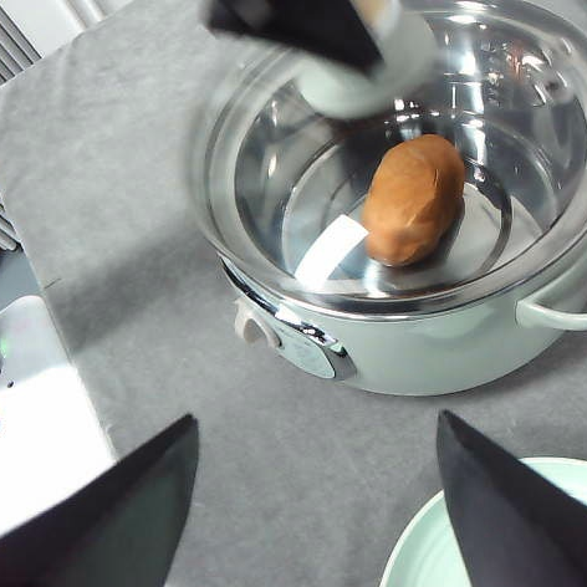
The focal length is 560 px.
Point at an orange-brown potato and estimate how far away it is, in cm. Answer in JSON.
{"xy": [413, 202], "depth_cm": 34.0}
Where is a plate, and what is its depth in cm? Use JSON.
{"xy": [424, 566], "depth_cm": 33.2}
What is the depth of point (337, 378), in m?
0.34
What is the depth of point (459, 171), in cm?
36.5
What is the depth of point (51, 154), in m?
0.61
